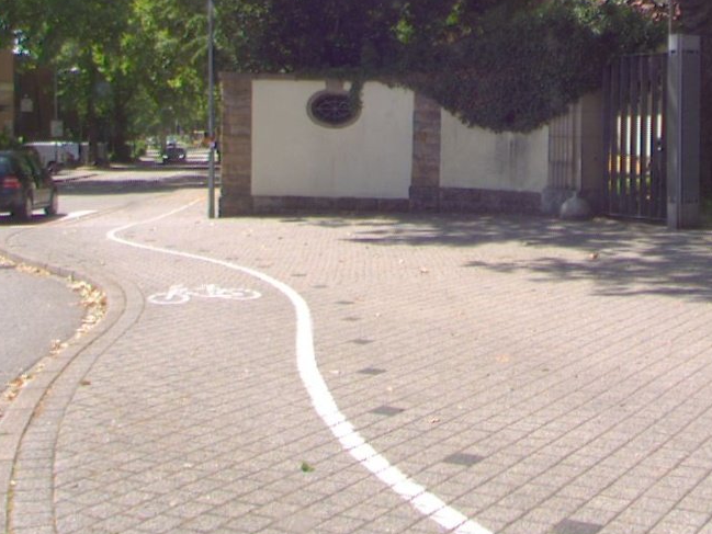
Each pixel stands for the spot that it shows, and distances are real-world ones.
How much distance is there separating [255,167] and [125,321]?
13.1 metres

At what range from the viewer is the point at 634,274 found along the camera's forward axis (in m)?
11.8

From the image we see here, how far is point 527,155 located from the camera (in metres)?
19.8

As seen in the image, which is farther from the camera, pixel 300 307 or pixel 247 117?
pixel 247 117

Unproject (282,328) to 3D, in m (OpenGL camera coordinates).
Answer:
(-0.56, -0.45, -8.69)

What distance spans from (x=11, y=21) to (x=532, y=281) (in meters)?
39.3

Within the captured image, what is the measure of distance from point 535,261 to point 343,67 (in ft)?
37.0

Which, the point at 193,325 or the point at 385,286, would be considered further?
the point at 385,286

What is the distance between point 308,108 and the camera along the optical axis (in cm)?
2187

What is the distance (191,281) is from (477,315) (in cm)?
373

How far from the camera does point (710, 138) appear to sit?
20.3 meters

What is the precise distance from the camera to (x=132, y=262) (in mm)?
13641

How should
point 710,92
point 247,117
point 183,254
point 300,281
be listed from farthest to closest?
point 247,117, point 710,92, point 183,254, point 300,281

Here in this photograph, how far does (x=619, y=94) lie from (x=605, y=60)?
63 cm

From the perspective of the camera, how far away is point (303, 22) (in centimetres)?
2326

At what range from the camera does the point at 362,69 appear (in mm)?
21593

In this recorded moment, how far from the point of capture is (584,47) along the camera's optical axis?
1801cm

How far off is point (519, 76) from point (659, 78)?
8.42 feet

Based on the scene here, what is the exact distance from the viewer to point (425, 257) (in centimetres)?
1374

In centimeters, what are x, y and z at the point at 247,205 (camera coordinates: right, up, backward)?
(-213, 122, -2204)

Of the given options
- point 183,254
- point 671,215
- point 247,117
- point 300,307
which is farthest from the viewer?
point 247,117

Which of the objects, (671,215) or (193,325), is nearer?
(193,325)

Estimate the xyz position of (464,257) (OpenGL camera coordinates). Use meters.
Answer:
(1.39, 0.12, -13.62)
